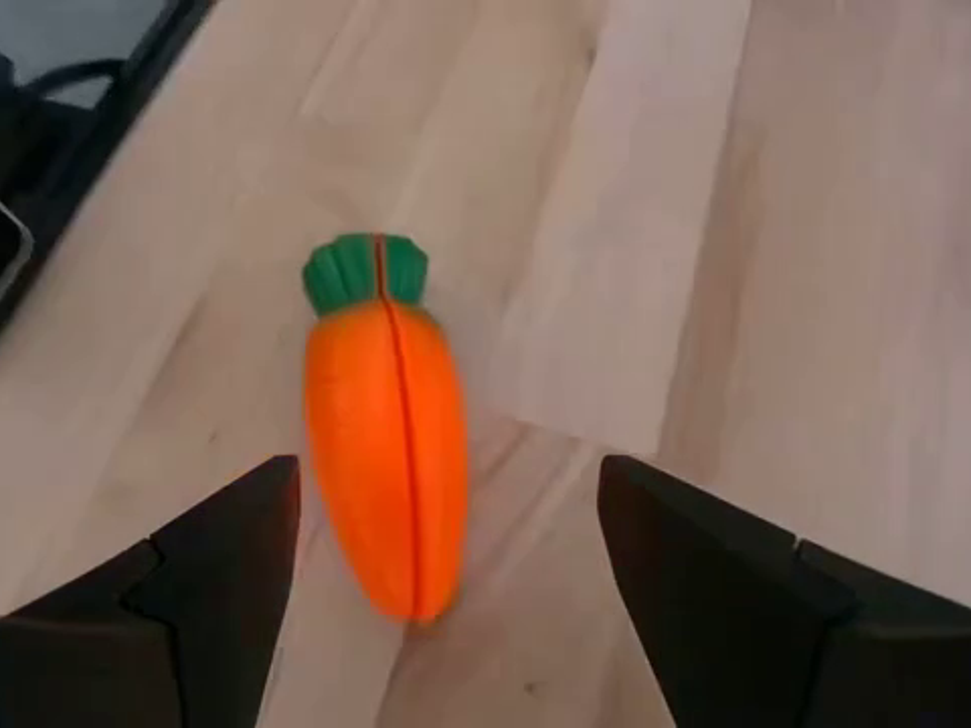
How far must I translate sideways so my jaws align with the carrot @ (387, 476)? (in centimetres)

left: 1.3

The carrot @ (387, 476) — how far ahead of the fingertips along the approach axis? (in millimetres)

22

